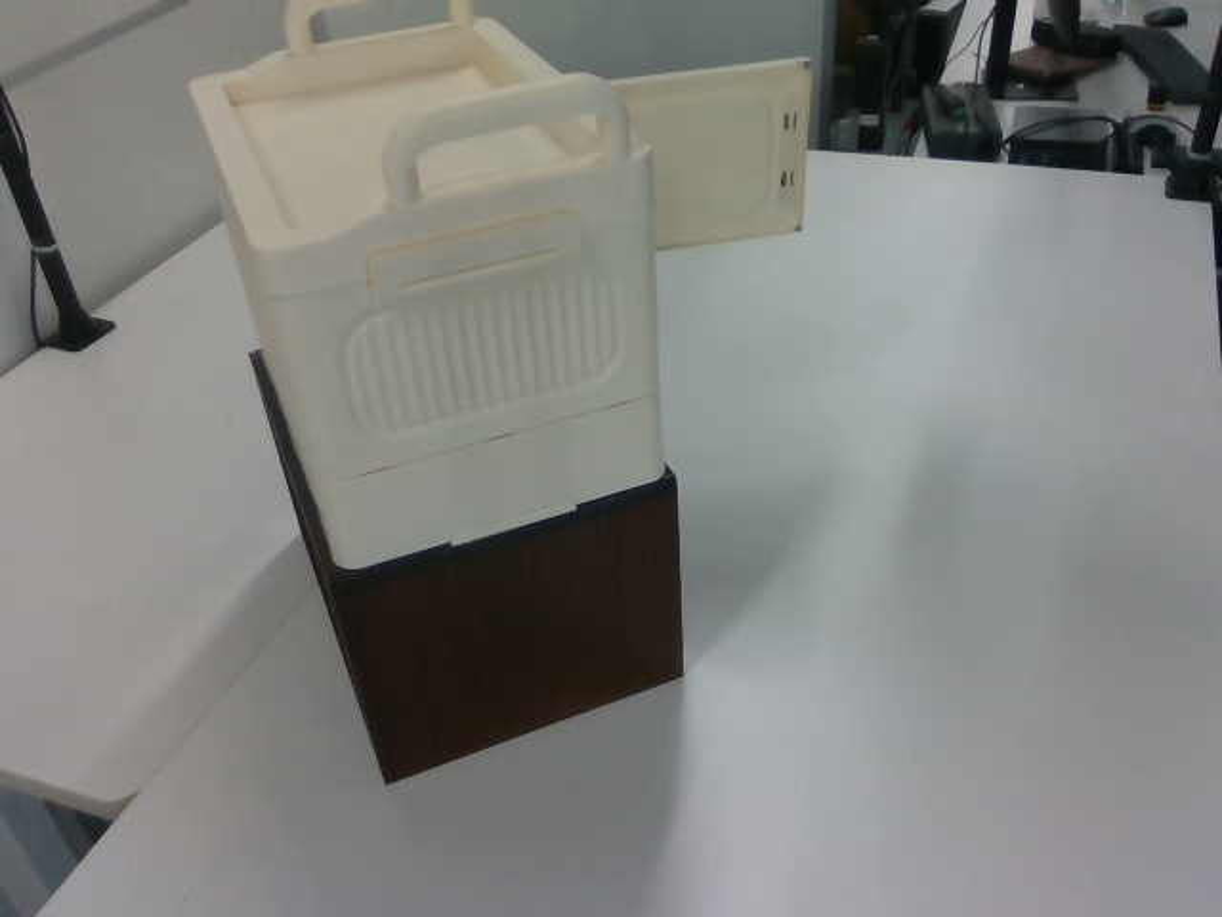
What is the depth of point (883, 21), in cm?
97.9
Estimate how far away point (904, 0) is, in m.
0.967
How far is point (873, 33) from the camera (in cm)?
98.8
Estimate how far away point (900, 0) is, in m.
0.967
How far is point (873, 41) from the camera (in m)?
0.963
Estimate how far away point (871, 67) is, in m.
0.975
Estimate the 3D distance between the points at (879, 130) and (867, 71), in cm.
6.4
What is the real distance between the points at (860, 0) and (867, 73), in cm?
6.3
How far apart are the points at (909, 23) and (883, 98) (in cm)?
8.6
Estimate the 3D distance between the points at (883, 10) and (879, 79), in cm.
5.7
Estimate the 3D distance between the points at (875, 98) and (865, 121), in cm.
3.1
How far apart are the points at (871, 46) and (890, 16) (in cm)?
3.6
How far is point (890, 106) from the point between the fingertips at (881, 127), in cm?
4.3
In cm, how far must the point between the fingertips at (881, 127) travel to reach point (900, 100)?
4.5
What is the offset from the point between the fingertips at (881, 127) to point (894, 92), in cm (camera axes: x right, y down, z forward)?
1.7, -3.8, 2.0
